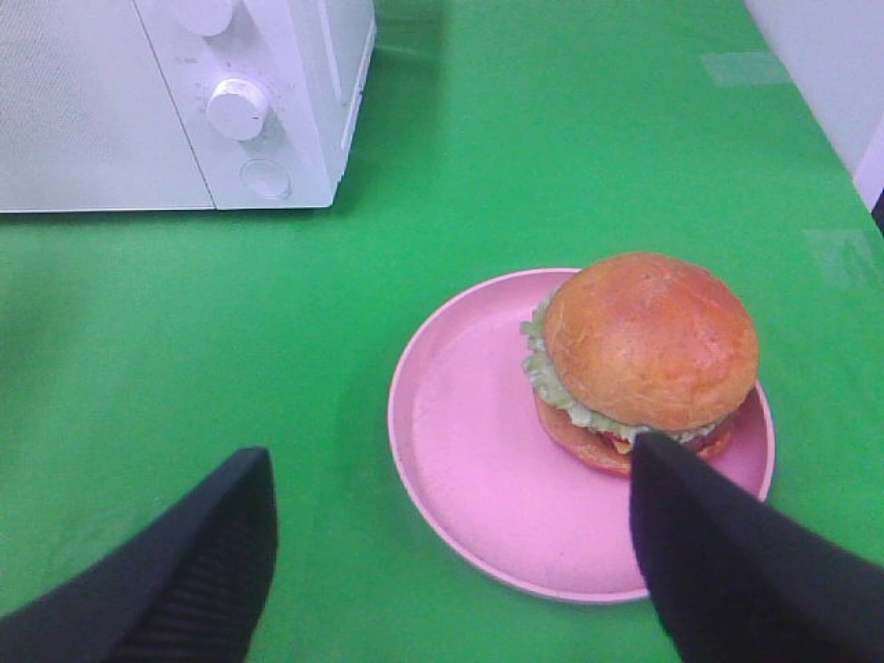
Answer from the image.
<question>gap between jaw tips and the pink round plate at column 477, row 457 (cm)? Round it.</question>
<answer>28 cm.</answer>
